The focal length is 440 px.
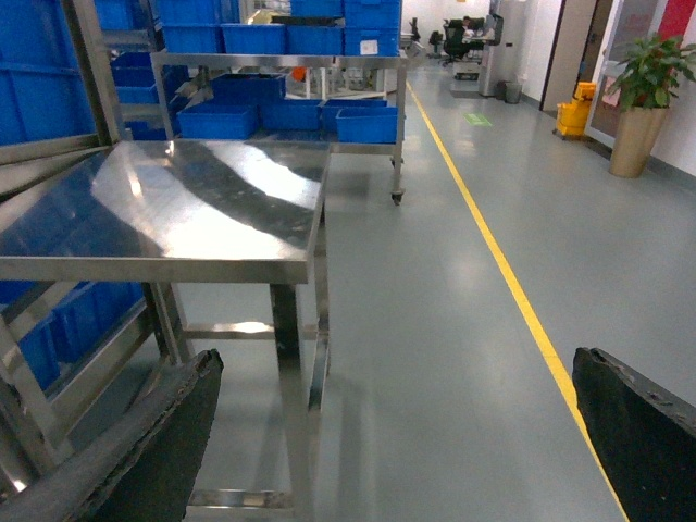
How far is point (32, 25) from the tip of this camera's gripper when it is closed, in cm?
119.2

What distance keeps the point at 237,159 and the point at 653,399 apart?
40.11 inches

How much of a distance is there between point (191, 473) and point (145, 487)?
0.02 m

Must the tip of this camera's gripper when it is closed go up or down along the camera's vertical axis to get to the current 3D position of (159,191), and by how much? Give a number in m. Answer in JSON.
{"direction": "up", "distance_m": 0.168}

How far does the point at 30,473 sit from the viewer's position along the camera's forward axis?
81.4cm

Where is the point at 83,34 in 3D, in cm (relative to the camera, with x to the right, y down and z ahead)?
(-61.0, -52.5, 97.2)

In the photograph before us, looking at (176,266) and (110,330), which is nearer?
(176,266)

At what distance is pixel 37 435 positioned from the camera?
30.90 inches

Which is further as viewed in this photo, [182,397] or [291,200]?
[291,200]

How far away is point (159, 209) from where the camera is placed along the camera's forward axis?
0.74 m

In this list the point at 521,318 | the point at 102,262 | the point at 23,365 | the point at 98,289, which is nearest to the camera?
the point at 102,262

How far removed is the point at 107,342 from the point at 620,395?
4.463 feet

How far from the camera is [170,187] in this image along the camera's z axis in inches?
32.97

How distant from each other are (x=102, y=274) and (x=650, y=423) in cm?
65.8

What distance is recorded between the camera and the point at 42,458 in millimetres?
815

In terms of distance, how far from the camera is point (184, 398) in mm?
81

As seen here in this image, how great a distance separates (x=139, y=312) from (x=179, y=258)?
34.68 inches

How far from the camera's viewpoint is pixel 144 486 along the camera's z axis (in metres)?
0.07

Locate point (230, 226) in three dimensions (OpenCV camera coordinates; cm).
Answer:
(-19.8, -6.7, 68.2)

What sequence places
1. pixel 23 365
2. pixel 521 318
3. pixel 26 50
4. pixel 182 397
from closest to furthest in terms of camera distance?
pixel 182 397 → pixel 23 365 → pixel 26 50 → pixel 521 318

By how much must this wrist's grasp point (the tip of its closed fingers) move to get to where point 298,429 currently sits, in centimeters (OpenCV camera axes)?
(-11.3, 26.1, 67.4)

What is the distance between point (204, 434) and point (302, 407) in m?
0.69

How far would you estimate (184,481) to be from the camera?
0.08 metres

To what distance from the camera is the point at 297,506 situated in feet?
2.95

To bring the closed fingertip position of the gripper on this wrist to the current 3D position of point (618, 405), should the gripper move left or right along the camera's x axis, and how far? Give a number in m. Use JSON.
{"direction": "right", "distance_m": 0.042}

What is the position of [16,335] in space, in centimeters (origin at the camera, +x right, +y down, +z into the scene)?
(-55.2, 10.7, 70.7)
